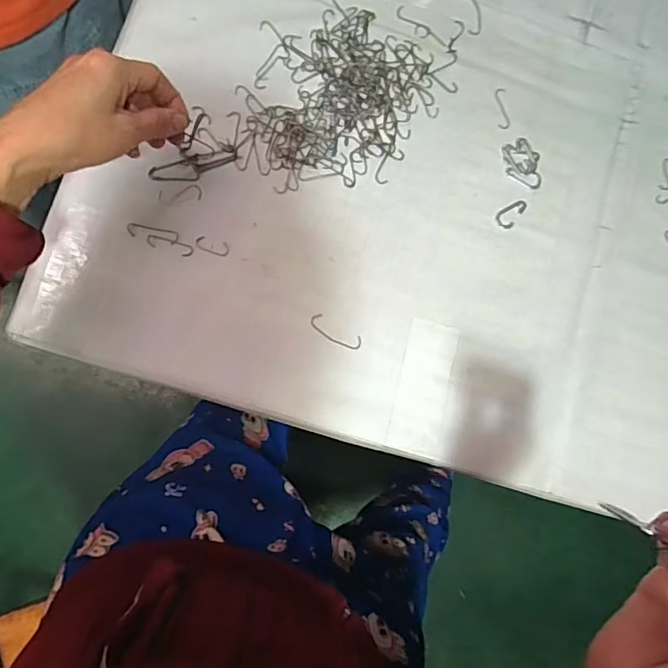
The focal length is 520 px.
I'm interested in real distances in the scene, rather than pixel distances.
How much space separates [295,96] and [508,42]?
0.724 ft

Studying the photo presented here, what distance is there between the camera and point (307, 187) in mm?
474

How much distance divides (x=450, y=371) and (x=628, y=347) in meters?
0.183

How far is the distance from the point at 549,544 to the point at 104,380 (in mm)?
1056

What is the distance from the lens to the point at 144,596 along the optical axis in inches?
14.50

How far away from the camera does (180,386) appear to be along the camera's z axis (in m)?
0.439

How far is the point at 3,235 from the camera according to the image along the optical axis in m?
0.296

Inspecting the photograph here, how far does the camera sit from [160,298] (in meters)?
0.444

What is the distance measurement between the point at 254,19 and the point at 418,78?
0.164m

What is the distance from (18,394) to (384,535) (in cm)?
87.2

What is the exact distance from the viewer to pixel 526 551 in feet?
3.850

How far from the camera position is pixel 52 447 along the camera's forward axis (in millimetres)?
1132

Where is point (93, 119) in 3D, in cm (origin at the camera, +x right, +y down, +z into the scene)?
(-14.6, -13.1, 31.4)

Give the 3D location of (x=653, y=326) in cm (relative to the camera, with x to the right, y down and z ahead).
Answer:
(30.8, -0.8, 49.9)

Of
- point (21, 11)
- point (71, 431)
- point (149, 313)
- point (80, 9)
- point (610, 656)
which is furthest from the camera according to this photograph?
point (71, 431)

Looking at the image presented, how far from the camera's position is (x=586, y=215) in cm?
50.2

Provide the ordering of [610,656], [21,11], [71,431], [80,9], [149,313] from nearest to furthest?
[610,656] < [149,313] < [21,11] < [80,9] < [71,431]

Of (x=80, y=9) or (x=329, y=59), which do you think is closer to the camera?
(x=329, y=59)

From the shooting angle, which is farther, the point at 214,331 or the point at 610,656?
the point at 214,331

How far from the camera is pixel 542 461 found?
473 mm

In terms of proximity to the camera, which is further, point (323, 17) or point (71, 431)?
point (71, 431)

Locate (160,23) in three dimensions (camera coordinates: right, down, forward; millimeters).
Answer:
(-158, -281, 469)

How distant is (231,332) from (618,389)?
0.368m
